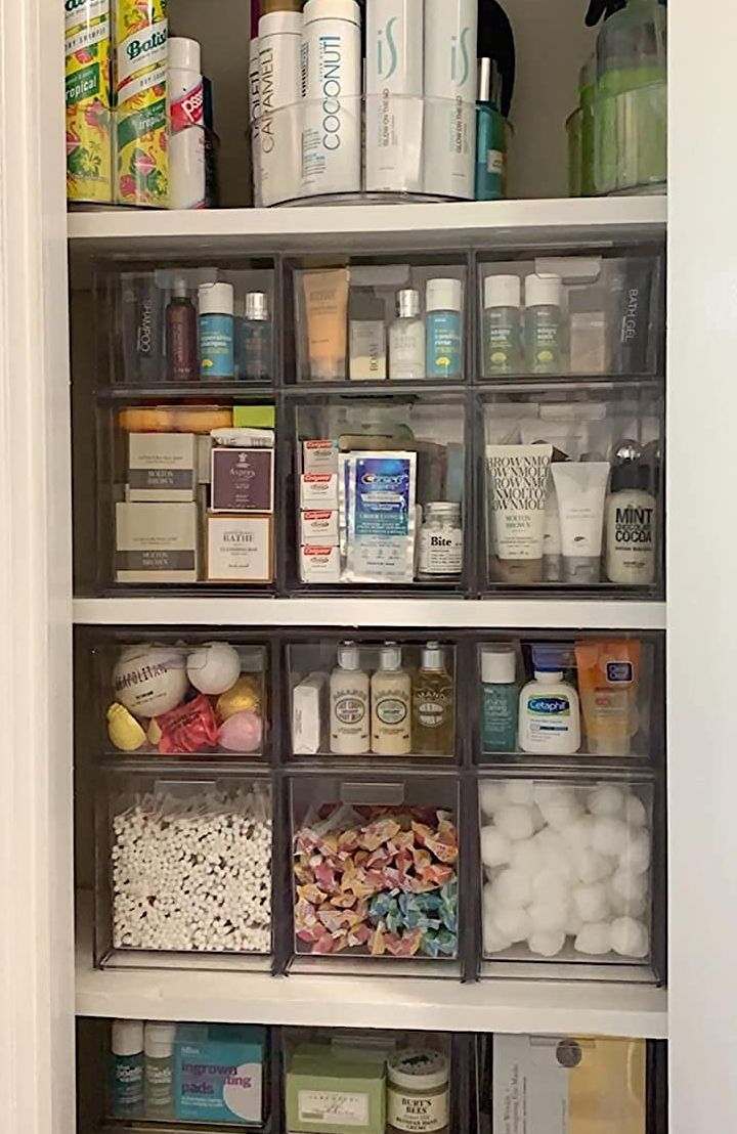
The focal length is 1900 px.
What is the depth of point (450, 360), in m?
1.81
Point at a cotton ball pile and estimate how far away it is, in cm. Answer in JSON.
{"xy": [564, 869], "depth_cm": 181.4}
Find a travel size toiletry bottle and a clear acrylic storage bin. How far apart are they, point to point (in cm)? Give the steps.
Travel size toiletry bottle: at (488, 139), depth ≈ 184.8 cm
Clear acrylic storage bin: at (575, 486), depth ≈ 180.7 cm
Offset across the image ≈ 34.9 cm
Depth offset = 184.8 − 180.7 = 4.1 cm
Distance = √(offset across the image² + depth offset²) = √(34.9² + 4.1²) = 35.1 cm
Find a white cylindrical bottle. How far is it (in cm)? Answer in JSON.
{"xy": [279, 106], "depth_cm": 182.6}
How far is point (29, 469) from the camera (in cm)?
170.1
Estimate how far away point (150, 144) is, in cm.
181.9
